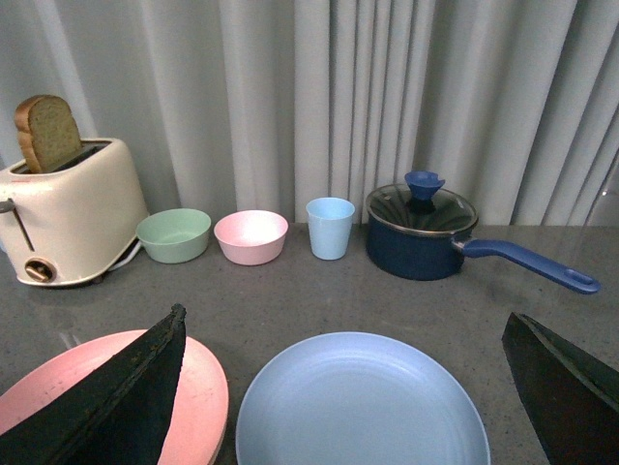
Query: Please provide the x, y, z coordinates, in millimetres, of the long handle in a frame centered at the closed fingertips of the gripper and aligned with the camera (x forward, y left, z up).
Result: (354, -251, -10)
